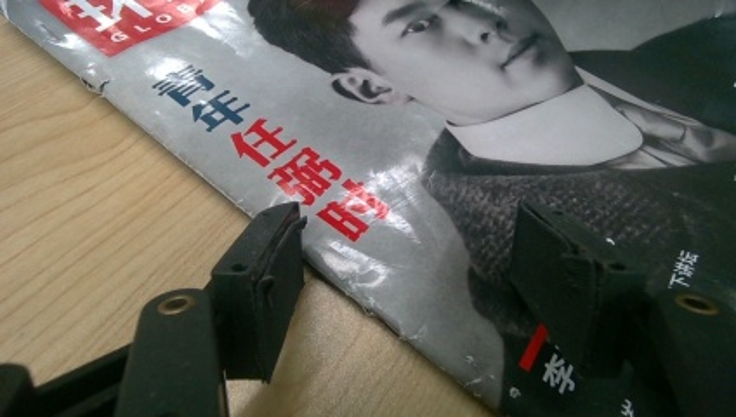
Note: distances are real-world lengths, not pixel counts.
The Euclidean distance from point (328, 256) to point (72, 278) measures 72 millimeters.
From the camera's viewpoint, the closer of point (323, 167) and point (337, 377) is point (337, 377).
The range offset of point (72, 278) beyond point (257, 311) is 39 millimeters.
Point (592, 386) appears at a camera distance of 80 millimeters.
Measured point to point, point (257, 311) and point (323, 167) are 64 millimeters apart.
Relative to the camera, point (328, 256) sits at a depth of 107 millimeters.
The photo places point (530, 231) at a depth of 85 millimeters.
